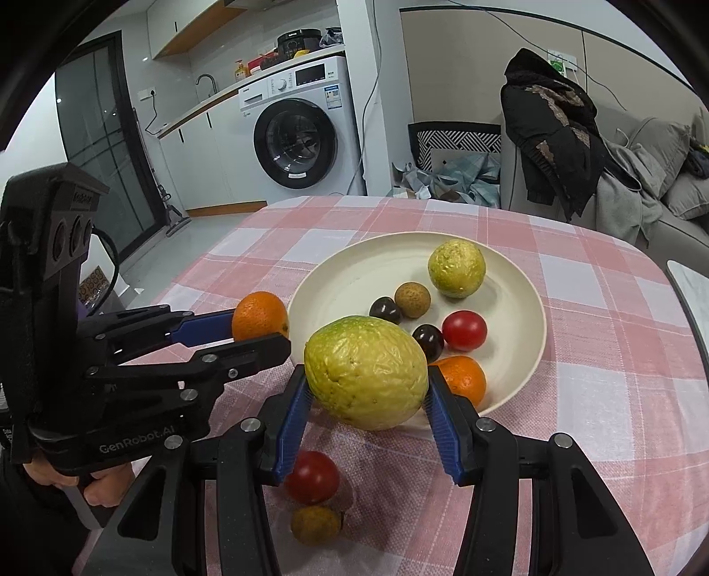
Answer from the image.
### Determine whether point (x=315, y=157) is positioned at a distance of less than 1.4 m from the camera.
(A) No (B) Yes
B

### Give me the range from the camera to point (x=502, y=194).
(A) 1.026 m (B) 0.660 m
A

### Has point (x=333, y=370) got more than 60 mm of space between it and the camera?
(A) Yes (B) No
A

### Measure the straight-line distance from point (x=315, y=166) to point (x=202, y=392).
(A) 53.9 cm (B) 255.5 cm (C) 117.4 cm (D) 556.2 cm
C

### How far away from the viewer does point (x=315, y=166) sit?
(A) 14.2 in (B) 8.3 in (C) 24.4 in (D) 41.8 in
D

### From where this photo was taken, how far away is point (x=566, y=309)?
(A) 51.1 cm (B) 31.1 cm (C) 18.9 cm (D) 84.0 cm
C

